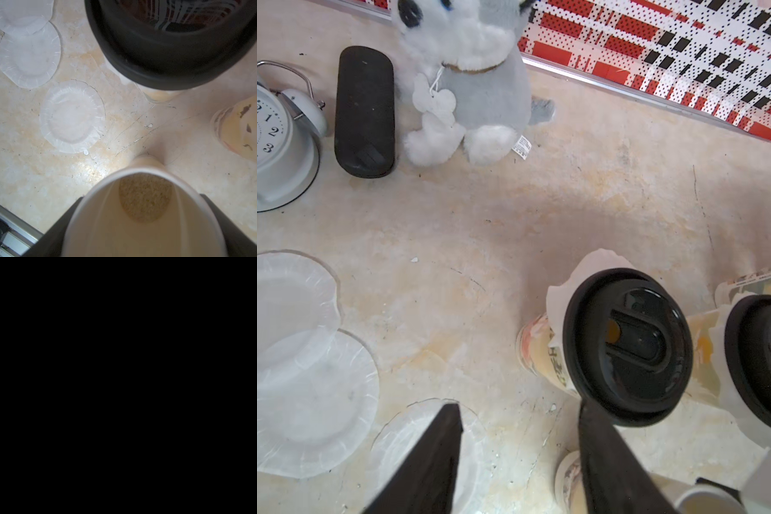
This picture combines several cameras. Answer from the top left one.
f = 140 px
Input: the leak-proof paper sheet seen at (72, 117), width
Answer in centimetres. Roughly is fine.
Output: 12
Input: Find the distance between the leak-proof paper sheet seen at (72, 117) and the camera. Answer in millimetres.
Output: 249
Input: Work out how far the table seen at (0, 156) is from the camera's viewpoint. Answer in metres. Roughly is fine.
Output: 0.26
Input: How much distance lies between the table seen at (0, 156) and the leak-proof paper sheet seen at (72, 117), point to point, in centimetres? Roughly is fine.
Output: 15
